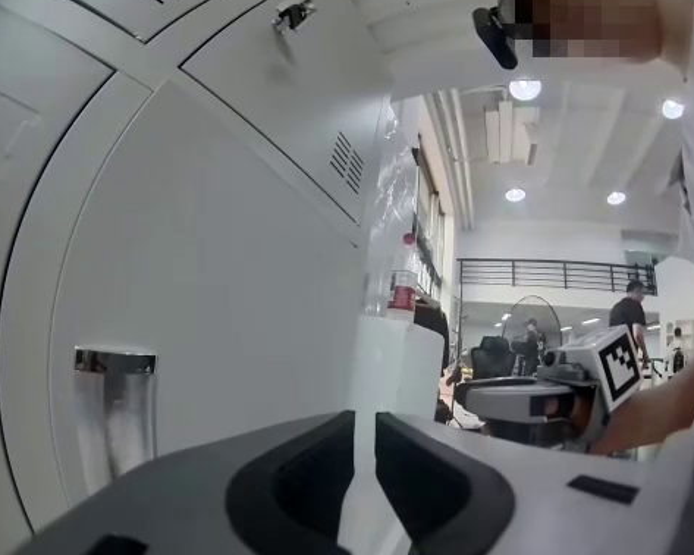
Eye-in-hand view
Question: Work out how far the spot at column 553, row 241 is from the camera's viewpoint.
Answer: 449.6 cm

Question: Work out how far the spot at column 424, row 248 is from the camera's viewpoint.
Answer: 365.1 cm

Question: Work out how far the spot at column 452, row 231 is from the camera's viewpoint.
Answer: 550.9 cm

